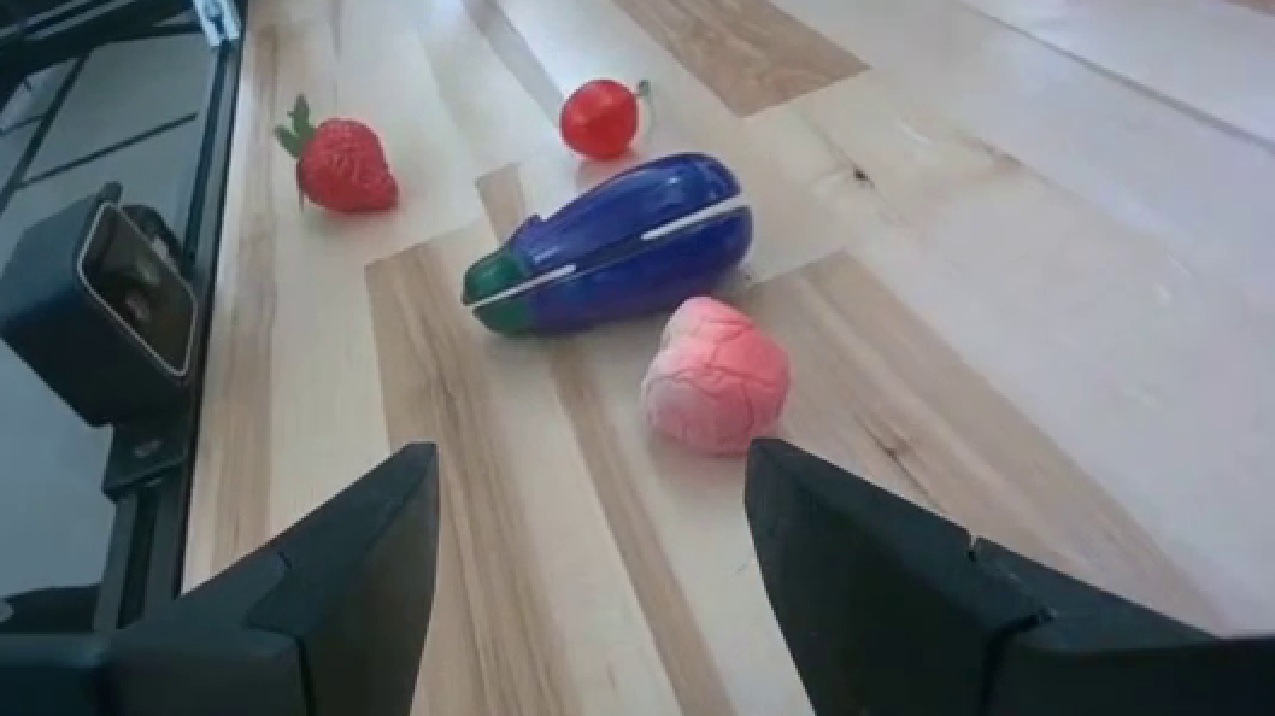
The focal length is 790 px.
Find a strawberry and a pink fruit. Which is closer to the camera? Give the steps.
Strawberry: at (343, 169), depth: about 26.6 cm
Pink fruit: at (719, 374), depth: about 15.1 cm
Compare the depths: 15.1 < 26.6
Answer: pink fruit
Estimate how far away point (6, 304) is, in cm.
18.9
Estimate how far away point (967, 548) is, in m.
0.071
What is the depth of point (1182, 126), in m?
0.193
